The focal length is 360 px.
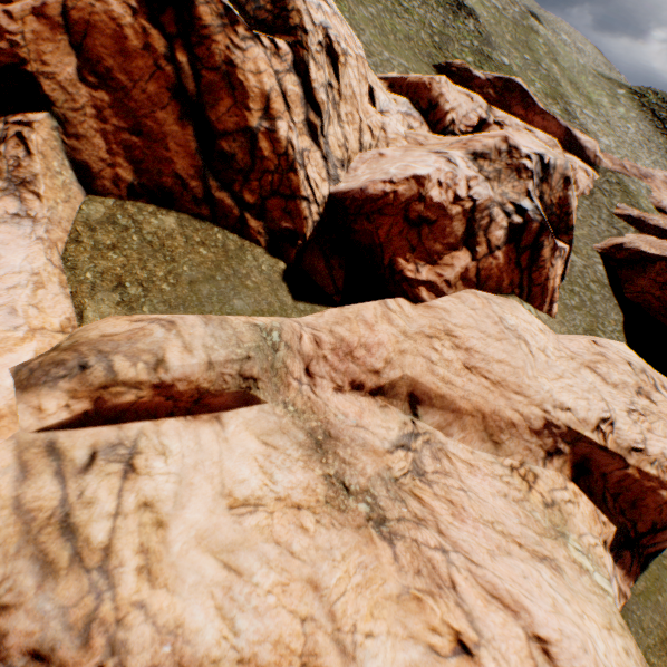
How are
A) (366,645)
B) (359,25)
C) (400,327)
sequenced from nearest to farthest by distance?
(366,645), (400,327), (359,25)

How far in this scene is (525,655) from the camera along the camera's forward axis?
6592 mm

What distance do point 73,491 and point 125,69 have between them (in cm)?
1412

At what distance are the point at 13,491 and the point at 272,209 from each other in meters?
12.1

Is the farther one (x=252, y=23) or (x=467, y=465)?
(x=252, y=23)

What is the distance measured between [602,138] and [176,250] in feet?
154

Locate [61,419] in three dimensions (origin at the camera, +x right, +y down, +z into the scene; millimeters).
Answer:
(-6217, 1983, 8243)

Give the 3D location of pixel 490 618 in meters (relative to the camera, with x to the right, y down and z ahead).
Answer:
(3.17, 5.75, 7.17)

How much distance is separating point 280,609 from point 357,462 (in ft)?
13.6

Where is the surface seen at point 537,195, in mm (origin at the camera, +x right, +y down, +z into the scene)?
(10851, -7329, 18892)

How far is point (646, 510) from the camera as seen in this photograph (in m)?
12.7

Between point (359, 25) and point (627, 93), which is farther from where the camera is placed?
point (627, 93)

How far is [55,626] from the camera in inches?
243

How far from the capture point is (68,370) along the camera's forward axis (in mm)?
8517

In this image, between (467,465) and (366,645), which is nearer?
(366,645)

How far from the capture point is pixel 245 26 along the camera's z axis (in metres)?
13.8

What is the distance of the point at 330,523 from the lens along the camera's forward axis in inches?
347

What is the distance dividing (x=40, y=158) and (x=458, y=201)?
52.8ft

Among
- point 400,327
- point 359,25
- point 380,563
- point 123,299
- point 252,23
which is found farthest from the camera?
point 359,25

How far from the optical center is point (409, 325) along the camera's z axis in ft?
47.3

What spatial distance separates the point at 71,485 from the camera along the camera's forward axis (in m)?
7.63

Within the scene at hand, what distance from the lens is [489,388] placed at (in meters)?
13.7

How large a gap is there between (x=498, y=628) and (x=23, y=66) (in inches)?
819
